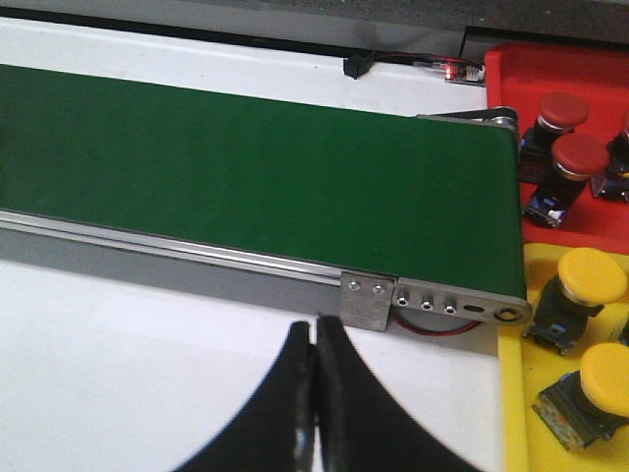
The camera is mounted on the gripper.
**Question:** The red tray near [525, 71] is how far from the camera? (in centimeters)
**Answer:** roughly 51.2 centimeters

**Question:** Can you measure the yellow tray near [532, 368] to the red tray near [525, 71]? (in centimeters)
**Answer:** roughly 32.5 centimeters

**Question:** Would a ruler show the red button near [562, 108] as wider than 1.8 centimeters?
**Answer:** yes

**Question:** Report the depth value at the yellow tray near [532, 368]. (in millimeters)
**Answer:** roughly 329 millimeters

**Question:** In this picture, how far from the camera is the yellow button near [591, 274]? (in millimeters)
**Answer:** roughly 285 millimeters

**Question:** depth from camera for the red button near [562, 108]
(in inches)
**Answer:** roughly 14.8 inches

